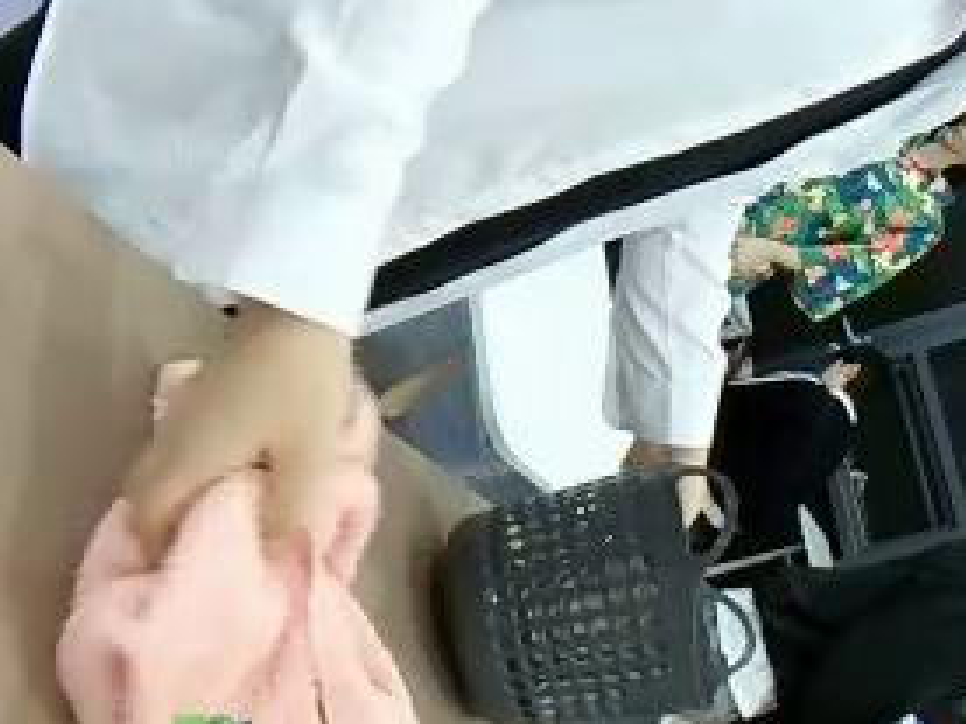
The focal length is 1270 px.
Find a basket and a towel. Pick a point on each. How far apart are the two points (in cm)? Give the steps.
Basket: pixel (572, 592), depth ≈ 97.6 cm
Towel: pixel (239, 627), depth ≈ 59.7 cm
Gap in the image plane ≈ 15.7 cm
Depth gap = 97.6 - 59.7 = 37.9 cm
Distance = sqrt(gap in the image plane^2 + depth gap^2) = sqrt(15.7^2 + 37.9^2) = 41.0 cm
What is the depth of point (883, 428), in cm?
515.5
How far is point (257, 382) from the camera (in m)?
0.608
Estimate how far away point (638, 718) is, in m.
1.035
